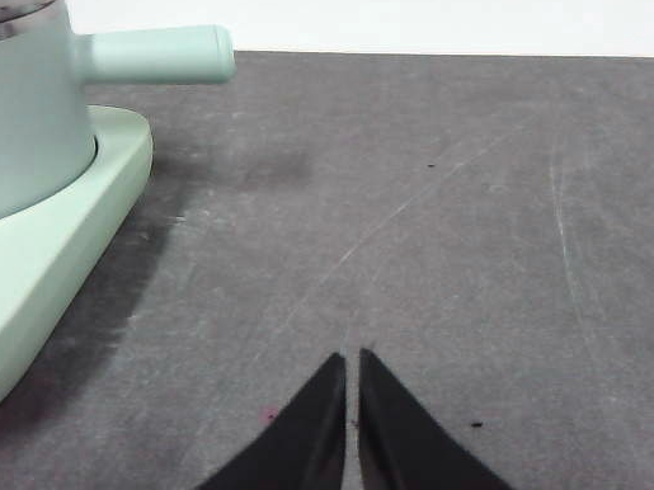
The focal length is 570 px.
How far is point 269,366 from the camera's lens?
27.7 cm

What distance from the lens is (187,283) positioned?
1.075 ft

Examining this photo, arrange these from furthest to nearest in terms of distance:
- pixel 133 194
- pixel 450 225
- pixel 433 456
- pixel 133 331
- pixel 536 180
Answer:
1. pixel 536 180
2. pixel 450 225
3. pixel 133 194
4. pixel 133 331
5. pixel 433 456

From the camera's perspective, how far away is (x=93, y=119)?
1.198 feet

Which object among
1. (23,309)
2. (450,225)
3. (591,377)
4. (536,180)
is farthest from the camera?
(536,180)

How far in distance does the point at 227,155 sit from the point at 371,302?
0.206 m

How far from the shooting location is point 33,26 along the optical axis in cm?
26.6

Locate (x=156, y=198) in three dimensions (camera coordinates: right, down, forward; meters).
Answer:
(-0.118, -0.032, 0.404)

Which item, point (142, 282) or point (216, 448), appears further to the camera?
point (142, 282)

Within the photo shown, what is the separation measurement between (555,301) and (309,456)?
0.265 m

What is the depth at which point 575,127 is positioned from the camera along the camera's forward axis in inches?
19.84

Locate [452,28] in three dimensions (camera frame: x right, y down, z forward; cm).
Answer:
(14.6, -25.2, 65.7)

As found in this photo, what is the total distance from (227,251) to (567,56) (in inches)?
20.55

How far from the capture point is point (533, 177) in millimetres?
430

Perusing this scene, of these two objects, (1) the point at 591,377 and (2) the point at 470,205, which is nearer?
(1) the point at 591,377

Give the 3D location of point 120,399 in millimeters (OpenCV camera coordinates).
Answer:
(-92, 69, 262)

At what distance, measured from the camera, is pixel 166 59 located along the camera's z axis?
0.310m

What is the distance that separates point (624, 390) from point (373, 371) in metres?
0.205

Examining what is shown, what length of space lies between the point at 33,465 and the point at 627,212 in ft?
1.229

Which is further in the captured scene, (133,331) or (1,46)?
(133,331)

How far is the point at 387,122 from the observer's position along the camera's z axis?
1.686 feet

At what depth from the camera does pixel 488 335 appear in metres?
0.293

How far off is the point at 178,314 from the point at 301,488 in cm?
24.5
